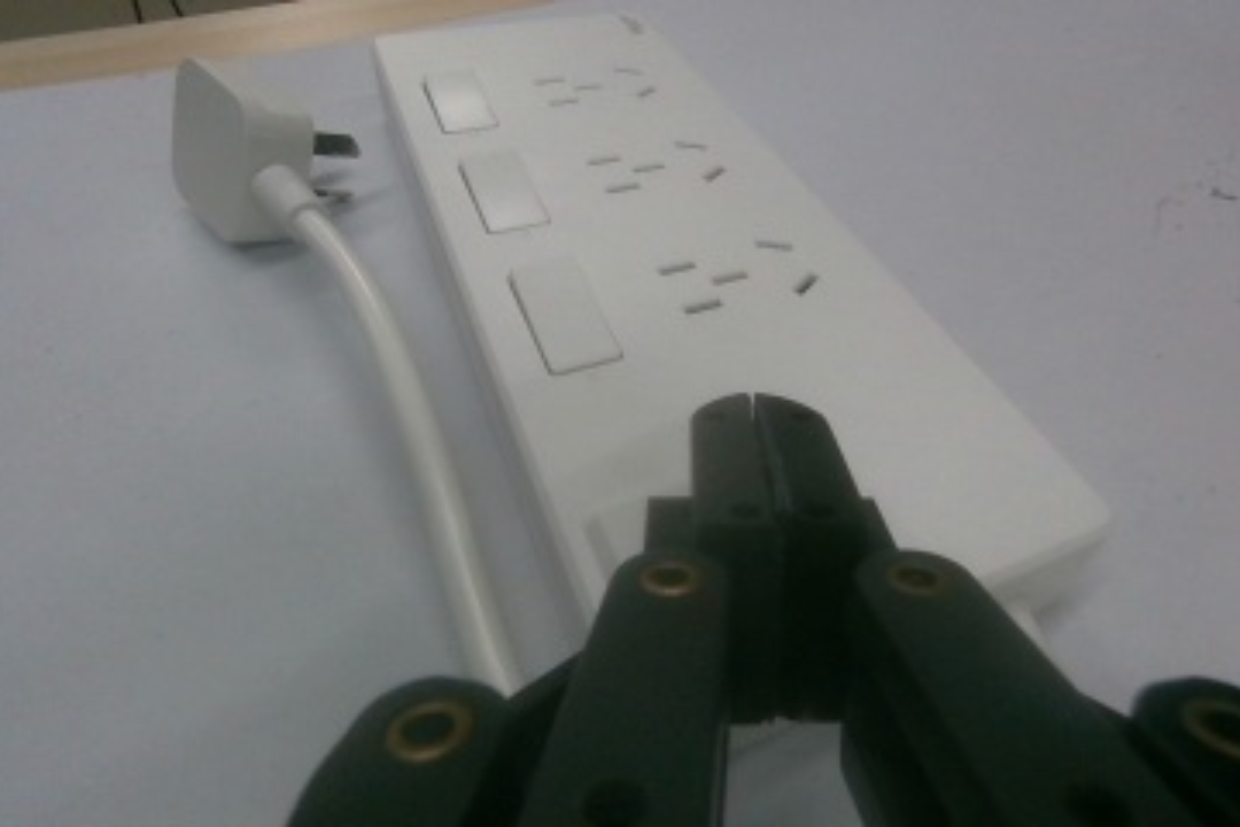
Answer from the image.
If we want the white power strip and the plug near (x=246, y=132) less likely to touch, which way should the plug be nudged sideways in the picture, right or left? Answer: left
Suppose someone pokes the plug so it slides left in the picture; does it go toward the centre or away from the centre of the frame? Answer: away from the centre
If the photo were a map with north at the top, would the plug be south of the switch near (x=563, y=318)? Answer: no
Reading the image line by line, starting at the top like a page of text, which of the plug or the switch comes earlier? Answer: the plug
